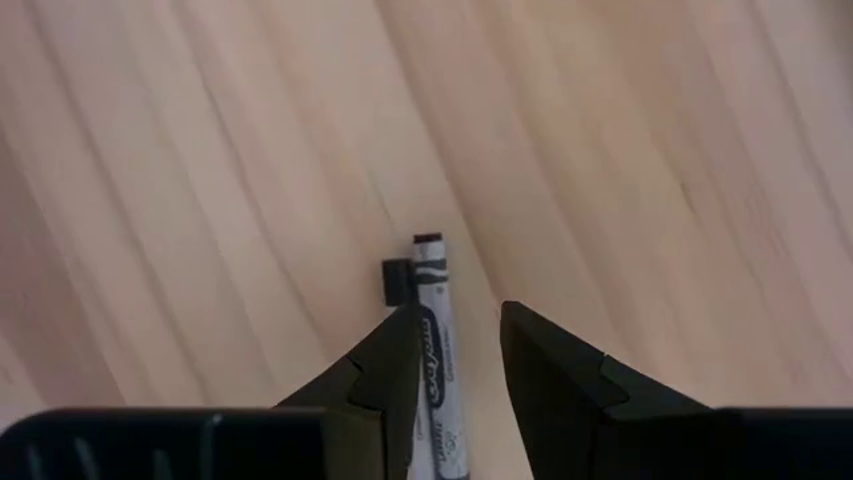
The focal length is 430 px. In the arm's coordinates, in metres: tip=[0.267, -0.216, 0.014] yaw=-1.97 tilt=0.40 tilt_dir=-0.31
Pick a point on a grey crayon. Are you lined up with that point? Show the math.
Grey crayon: pixel (433, 332)
Spot straight below the gripper: (460, 308)
Offset right in the picture ~ -0.007 m
Offset up in the picture ~ -0.006 m
Picture right, in the arm's axes = (cos(yaw), sin(yaw)) = (cos(-1.97), sin(-1.97)) = (-0.389, -0.921)
Picture up, in the arm's axes = (-sin(yaw), cos(yaw)) = (0.921, -0.389)
Move = offset right * picture right + offset up * picture up = -0.007 * (-0.389, -0.921) + (-0.006) * (0.921, -0.389) = (-0.003, 0.009) m
Goal = tip + move = (0.267, -0.216) + (-0.003, 0.009) = (0.264, -0.207) m
Length of the move = sqrt((-0.003)**2 + 0.009**2) = 0.009 m
Lined up (within 0.02 m)? 0.009 < 0.02, so yes
